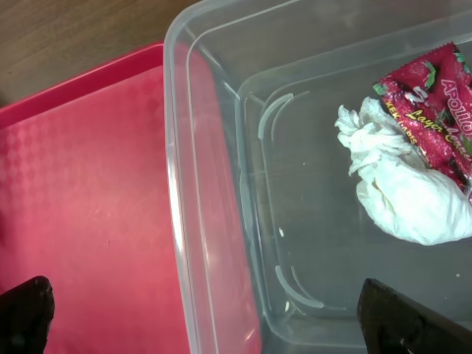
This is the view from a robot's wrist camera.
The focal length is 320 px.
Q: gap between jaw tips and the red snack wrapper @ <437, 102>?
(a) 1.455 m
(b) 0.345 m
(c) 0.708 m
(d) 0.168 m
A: (d)
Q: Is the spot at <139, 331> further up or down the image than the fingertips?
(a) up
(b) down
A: (b)
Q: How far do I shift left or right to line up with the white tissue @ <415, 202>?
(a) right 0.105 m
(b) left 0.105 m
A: (a)
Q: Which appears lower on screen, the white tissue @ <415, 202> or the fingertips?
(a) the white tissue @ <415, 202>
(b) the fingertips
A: (b)
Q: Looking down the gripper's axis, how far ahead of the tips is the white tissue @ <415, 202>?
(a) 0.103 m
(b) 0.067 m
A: (b)
